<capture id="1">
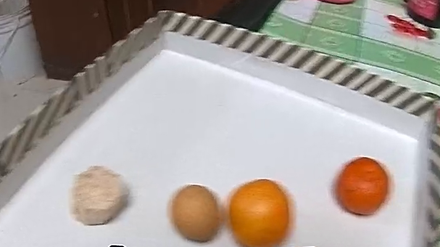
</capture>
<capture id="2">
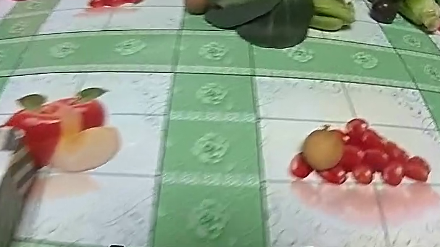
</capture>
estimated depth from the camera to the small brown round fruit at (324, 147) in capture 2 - 8.1 inches
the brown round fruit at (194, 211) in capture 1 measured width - 1.0 inches
